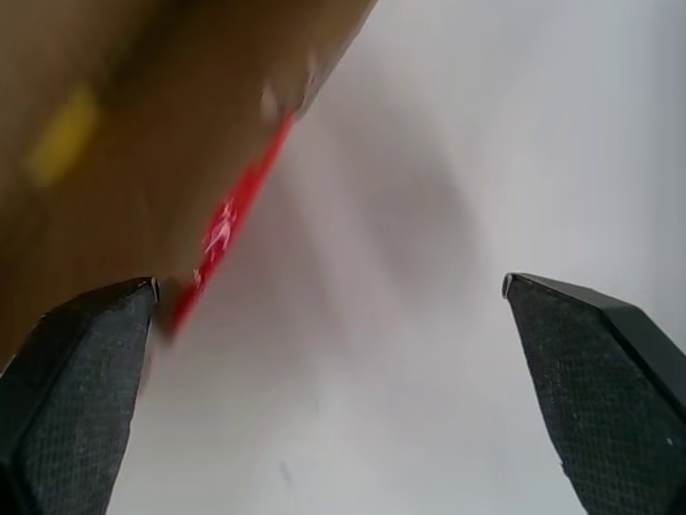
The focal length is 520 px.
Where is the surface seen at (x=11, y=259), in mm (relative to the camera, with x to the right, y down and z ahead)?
(-83, 0, 122)

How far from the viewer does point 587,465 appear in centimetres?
7.9

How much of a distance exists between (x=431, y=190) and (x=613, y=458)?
0.088 metres

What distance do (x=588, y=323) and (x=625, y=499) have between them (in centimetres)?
2.4

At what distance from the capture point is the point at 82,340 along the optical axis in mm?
69

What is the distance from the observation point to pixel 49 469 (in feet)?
0.194

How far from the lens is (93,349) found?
0.071 meters

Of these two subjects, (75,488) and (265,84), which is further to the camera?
(265,84)

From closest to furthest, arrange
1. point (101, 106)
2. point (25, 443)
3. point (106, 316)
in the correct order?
point (25, 443) → point (106, 316) → point (101, 106)

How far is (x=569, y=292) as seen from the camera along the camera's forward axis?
8.9 cm

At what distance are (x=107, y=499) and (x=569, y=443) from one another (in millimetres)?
73

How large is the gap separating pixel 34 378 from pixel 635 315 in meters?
0.083

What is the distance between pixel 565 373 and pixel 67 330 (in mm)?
77

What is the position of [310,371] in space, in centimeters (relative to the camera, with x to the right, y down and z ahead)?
(-0.9, 3.1, 14.1)

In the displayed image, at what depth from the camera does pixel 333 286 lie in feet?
0.475

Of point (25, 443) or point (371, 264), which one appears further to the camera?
point (371, 264)

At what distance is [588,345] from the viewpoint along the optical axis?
7.9 centimetres

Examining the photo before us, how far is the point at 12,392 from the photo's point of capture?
0.195 ft

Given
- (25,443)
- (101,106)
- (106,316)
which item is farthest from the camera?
(101,106)

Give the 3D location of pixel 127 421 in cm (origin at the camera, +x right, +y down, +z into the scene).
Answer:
(-3.7, 2.8, 8.5)

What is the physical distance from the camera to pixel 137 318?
8.9 centimetres
